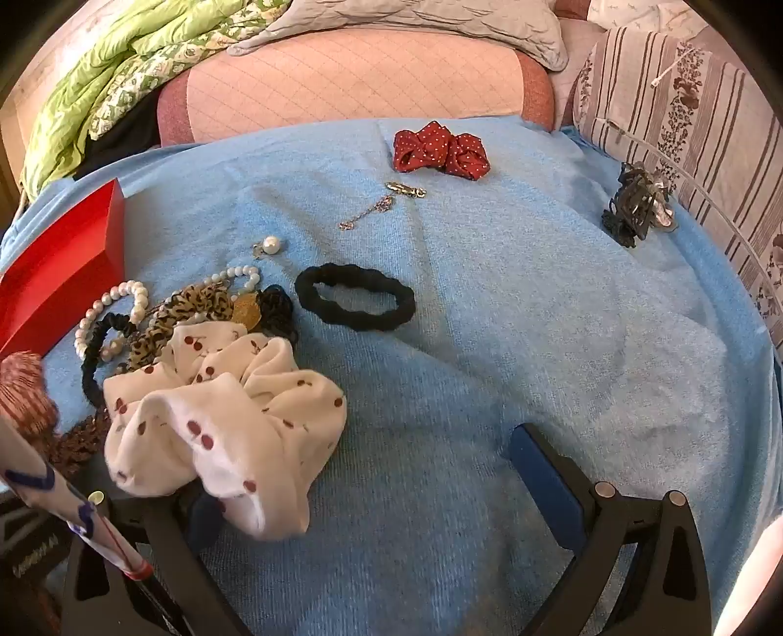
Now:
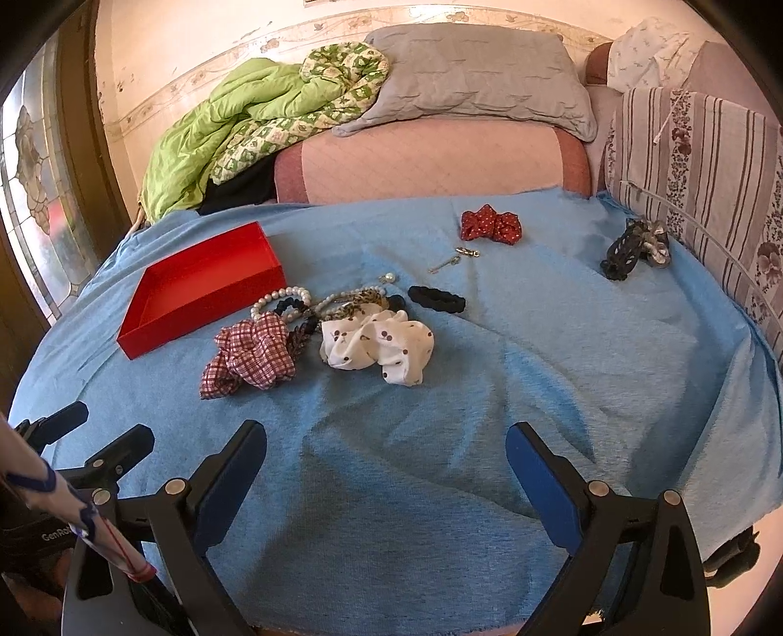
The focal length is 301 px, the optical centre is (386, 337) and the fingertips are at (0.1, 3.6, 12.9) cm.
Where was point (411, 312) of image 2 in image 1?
[302, 334]
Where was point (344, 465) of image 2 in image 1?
out of view
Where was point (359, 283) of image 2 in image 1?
[223, 260]
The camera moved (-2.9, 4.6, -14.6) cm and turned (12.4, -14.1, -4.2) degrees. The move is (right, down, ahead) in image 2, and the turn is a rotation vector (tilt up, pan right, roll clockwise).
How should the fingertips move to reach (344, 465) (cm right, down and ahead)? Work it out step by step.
In image 1: out of view, so can't triangulate
Depth ≈ 16.6 cm
Right of the camera ≈ -2.5 cm
Down from the camera ≈ 7.6 cm
From the fingertips = (right, down, depth) − fingertips = (-2.5, 7.6, 16.6) − (0.1, 3.6, 12.9) = (-2.6, 4.0, 3.7) cm
If I closed now, would that point be between the fingertips? no
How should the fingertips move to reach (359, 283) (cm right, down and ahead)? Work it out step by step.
In image 1: (223, 260)
Lens distortion: too large to triangulate
Depth ≈ 34.6 cm
Right of the camera = (x − centre x) × depth ÷ focal length = (359 − 386) × 34.6 ÷ 301 = -3.1 cm
Down from the camera = (y − centre y) × depth ÷ focal length = (283 − 337) × 34.6 ÷ 301 = -6.2 cm
From the fingertips = (right, down, depth) − fingertips = (-3.1, -6.2, 34.6) − (0.1, 3.6, 12.9) = (-3.2, -9.8, 21.7) cm
If I closed now, would that point be between the fingertips? no
